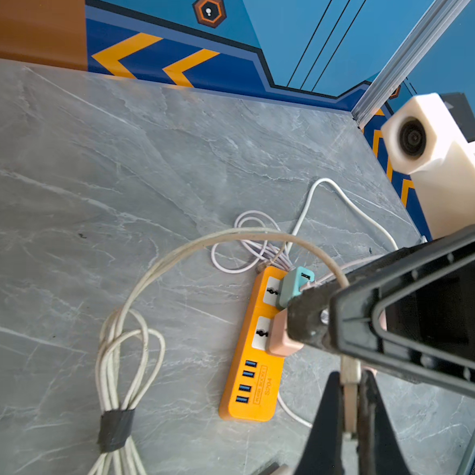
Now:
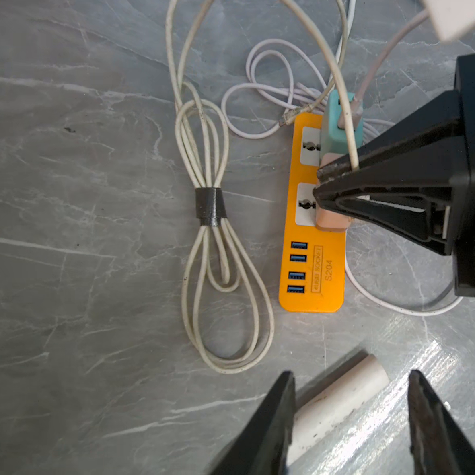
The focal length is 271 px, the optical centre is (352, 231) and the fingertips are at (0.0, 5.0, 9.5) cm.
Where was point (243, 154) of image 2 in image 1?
[217, 282]
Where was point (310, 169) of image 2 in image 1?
[269, 307]
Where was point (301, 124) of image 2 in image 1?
[268, 274]
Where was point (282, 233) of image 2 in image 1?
[238, 352]
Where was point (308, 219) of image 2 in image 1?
[261, 344]
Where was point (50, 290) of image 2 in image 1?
[9, 377]
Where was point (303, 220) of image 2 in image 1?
[257, 344]
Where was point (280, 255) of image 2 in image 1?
[232, 369]
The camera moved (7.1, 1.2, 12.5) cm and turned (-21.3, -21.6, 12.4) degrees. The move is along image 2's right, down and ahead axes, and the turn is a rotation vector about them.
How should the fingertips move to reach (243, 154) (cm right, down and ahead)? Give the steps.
Match in image 1: (217, 282)
Lens distortion: small
Corrected for the turn = (217, 282) rotated by (21.3, 21.6, -12.4) degrees = (332, 194)
Shift in x = 332 - 243 = 89 px
Pixels from centre = 332 - 352 = -20 px
Depth = (focal length * move right - pixels from centre * move ahead) / shift = (271 * 7.1 - (-20) * 12.5) / 89 = (1924.1 - (-250)) / 89 = 2174.1 / 89 = 24.4 cm
Right of the camera: about -9.7 cm
Down from the camera: about -6.5 cm
From the fingertips = (right, down, depth) - fingertips = (-9.7, -6.5, 24.4) - (0.0, 5.0, 9.5) = (-9.7, -11.5, 14.9) cm
If I closed now, would that point be between the fingertips? no
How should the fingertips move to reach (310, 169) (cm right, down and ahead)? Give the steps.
Match in image 1: (269, 307)
Lens distortion: small
Corrected for the turn = (269, 307) rotated by (21.3, 21.6, -12.4) degrees = (381, 207)
Shift in x = 381 - 310 = 71 px
Pixels from centre = 381 - 352 = 29 px
Depth = (focal length * move right - pixels from centre * move ahead) / shift = (271 * 7.1 - 29 * 12.5) / 71 = (1924.1 - 362.5) / 71 = 1561.6 / 71 = 22.0 cm
Right of the camera: about -3.4 cm
Down from the camera: about -4.7 cm
From the fingertips = (right, down, depth) - fingertips = (-3.4, -4.7, 22.0) - (0.0, 5.0, 9.5) = (-3.4, -9.7, 12.5) cm
If I closed now, would that point be between the fingertips? no
